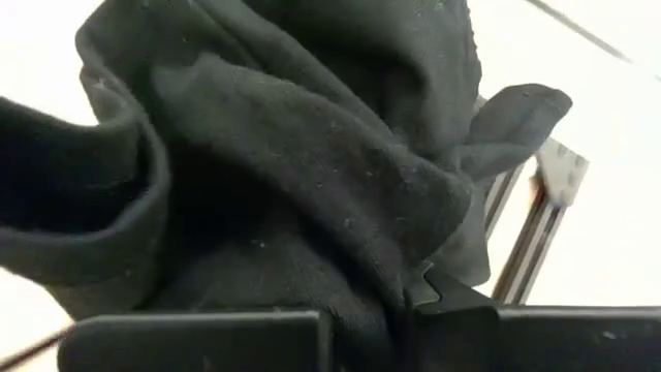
(1) Estimate the distance between the camera and the spot at (598, 78). I need it in inches. Number only.
Solution: 15
(2) please estimate depth for the spot at (538, 237)
I need it in inches. Number only.
Solution: 13
(3) How far off is the spot at (49, 57) from whoever took this picture? I need it in inches. Number only.
Solution: 12
(4) Which is closer to where the photo was taken from, the spot at (32, 351) or the spot at (311, 239)?
Solution: spot at (311, 239)
(5) For this image, determine the depth of the spot at (329, 222). I need it in inches. Number only.
Solution: 3
(6) How far from the camera would you say the spot at (333, 165) is? I need it in inches. Number only.
Solution: 3
(7) Estimate, in the real 3D scene, the distance from the spot at (598, 78) to the spot at (538, 237). I need it in inches. Number only.
Solution: 8
